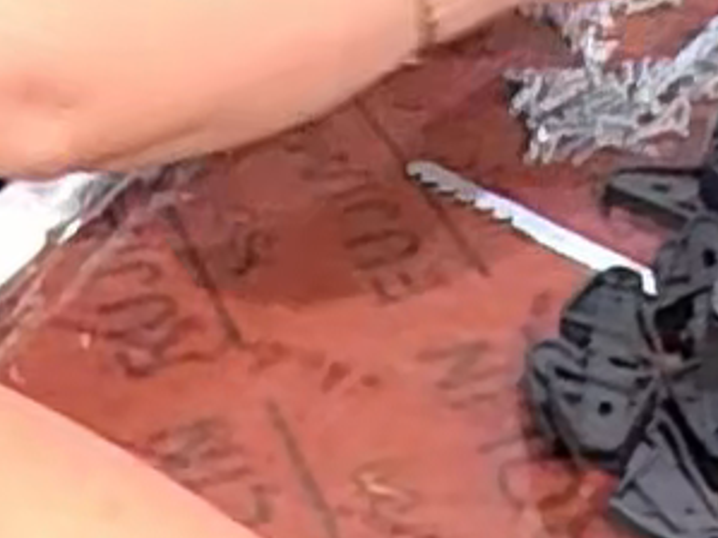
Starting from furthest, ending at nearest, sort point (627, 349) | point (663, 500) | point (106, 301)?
point (106, 301) > point (627, 349) > point (663, 500)

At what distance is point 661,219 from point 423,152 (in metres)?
0.132

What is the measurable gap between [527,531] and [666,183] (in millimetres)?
221

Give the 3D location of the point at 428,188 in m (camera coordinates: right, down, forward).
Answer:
(0.033, -0.038, 0.784)

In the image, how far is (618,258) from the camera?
2.389 feet

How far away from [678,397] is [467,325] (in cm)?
10.2

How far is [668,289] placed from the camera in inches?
27.26

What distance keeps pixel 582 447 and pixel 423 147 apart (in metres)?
0.248

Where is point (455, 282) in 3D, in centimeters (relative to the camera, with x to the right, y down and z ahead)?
(4.2, 0.6, 72.9)

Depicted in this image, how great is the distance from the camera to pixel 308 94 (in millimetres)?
678

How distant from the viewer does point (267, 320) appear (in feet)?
2.336

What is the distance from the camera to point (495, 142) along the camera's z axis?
808 millimetres

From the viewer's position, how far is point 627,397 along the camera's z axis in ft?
2.064

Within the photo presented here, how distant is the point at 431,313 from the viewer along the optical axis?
715 millimetres

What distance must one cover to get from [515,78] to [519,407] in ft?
0.823

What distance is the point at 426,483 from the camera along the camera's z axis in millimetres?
630

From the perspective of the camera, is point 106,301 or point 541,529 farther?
point 106,301

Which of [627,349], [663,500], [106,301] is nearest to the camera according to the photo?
[663,500]

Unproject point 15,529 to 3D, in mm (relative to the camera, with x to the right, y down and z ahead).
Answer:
(-66, 50, 333)

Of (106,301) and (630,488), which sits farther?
(106,301)

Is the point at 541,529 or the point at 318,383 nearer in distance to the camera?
the point at 541,529

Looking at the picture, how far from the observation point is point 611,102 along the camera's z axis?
833 millimetres

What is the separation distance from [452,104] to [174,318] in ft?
0.661
